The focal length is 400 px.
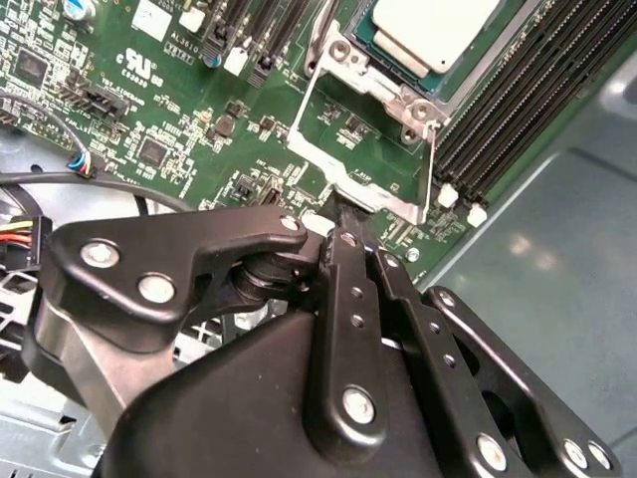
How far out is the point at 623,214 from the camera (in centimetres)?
14.9

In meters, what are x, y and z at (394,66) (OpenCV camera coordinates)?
(0.034, -0.075, 0.172)

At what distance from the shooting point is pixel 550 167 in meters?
0.193

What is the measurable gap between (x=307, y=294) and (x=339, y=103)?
103mm

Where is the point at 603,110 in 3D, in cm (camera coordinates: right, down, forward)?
(13.3, -5.9, 18.0)

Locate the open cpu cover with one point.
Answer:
[378, 196]

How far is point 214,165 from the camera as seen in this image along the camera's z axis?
0.194 m

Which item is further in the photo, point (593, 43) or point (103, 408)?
point (593, 43)

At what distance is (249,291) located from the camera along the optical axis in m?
0.110

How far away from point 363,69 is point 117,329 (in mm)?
147

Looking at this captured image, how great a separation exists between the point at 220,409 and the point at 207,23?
5.80 inches

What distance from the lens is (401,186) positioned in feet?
0.675

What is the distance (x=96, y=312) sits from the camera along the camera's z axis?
0.066 m

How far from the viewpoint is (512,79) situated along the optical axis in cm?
18.0

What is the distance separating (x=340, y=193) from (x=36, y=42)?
143mm

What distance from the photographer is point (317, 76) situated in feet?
0.552

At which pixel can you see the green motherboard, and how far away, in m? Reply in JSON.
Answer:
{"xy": [149, 110], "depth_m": 0.180}

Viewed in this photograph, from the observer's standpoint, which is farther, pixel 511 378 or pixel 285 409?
pixel 511 378

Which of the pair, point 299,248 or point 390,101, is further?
point 390,101
